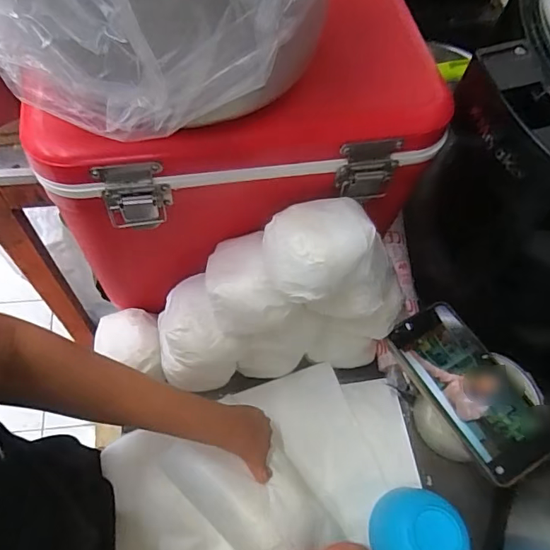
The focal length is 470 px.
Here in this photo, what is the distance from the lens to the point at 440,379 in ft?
1.50

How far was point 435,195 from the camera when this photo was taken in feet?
1.68

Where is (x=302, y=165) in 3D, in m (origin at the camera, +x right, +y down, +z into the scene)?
(0.020, -0.081, 0.354)

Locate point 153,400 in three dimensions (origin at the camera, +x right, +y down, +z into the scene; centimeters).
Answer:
(-10.5, 10.9, 40.3)

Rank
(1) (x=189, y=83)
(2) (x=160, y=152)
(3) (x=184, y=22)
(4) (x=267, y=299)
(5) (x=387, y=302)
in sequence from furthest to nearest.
(5) (x=387, y=302)
(4) (x=267, y=299)
(2) (x=160, y=152)
(1) (x=189, y=83)
(3) (x=184, y=22)

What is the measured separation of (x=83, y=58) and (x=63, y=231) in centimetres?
82.3

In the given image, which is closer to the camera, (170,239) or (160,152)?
(160,152)

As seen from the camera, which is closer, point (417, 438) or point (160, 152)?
point (160, 152)

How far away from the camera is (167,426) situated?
0.41 meters

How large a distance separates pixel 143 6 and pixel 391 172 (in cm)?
22.3

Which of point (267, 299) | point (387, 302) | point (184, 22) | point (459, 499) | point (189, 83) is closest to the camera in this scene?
point (184, 22)

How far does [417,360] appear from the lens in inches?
18.22

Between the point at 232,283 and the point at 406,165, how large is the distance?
6.47 inches

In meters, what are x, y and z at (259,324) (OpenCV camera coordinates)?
(-0.013, 0.041, 0.390)

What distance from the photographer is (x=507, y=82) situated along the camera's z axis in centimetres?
33.5

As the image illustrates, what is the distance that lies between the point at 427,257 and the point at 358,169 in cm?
22.3

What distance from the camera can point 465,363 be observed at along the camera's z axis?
46.5 centimetres

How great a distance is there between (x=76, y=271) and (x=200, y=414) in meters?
0.70

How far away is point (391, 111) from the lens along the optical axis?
0.35 meters

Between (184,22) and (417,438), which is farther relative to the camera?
(417,438)

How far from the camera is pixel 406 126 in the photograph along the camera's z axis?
0.35 meters

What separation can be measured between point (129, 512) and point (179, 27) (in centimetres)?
42.3

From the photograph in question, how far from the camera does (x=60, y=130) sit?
30.6 cm
